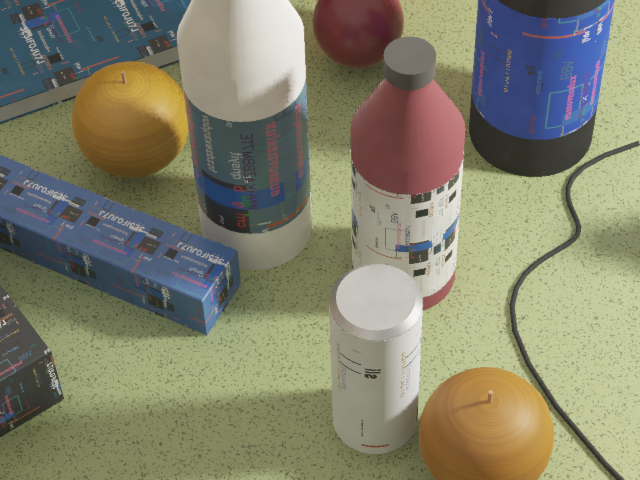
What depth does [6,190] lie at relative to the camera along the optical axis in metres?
1.11

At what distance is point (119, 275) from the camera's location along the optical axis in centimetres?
108.2

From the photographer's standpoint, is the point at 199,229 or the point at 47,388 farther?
the point at 199,229

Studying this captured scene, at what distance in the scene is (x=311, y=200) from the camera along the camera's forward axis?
1154 mm

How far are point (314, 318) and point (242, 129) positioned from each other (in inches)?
6.06

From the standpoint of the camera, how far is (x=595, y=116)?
3.795ft

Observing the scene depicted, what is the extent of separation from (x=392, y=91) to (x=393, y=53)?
2.3cm

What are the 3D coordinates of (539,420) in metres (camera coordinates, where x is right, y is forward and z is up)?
(0.128, 0.969, -0.105)

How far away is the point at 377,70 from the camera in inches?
48.33

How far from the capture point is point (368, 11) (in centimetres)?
117.9

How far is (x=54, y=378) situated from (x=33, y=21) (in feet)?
1.07

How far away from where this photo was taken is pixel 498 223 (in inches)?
44.81

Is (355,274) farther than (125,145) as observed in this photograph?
No

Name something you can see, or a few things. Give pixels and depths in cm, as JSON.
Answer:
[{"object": "bottle", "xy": [408, 172], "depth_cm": 97.9}]

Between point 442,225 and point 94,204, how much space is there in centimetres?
23.8

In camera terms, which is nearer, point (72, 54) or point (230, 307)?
point (230, 307)

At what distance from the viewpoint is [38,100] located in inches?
47.44

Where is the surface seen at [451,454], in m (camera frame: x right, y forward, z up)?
(0.076, 0.963, -0.124)
